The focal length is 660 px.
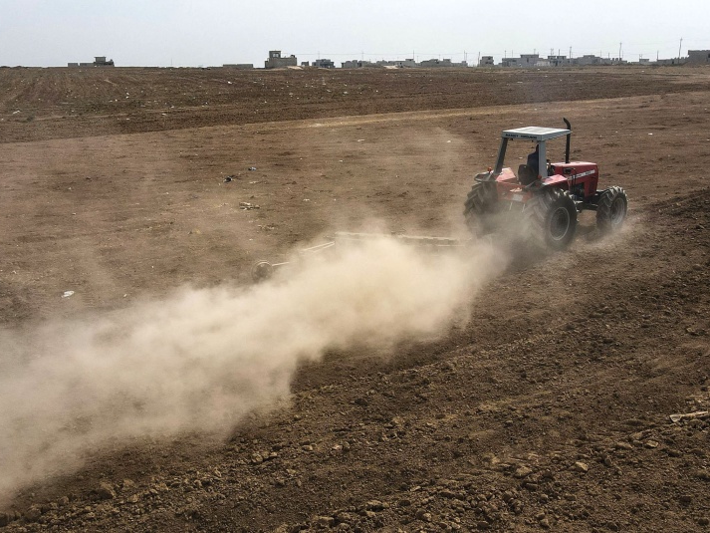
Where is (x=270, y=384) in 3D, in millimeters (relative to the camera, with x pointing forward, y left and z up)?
(6096, 789, -1094)

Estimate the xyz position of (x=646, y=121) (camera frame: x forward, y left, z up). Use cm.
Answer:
(2350, -1028, 513)

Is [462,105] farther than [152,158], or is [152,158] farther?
[462,105]

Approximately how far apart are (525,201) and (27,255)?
743 centimetres

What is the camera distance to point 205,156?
59.5 ft

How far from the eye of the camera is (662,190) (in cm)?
1324

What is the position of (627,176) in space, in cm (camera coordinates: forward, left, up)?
(1481, -606, 199)

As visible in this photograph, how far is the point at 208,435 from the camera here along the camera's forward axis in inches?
210

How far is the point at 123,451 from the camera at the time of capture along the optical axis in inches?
203

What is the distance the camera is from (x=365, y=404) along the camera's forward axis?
18.9ft

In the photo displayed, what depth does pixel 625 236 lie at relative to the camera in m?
10.2

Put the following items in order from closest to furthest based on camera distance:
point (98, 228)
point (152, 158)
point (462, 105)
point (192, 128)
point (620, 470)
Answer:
point (620, 470), point (98, 228), point (152, 158), point (192, 128), point (462, 105)

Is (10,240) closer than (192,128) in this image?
Yes

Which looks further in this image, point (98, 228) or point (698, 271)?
point (98, 228)

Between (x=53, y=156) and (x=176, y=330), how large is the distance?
13.3m

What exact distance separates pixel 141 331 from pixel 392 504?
149 inches

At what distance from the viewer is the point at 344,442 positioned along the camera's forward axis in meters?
5.20

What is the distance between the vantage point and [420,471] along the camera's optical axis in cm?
485

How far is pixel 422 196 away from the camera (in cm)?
1354

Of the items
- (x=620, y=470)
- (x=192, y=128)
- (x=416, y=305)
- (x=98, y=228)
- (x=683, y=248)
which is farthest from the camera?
(x=192, y=128)

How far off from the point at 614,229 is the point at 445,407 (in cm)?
606

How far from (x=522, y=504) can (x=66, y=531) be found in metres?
3.08

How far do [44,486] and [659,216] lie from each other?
10.1m
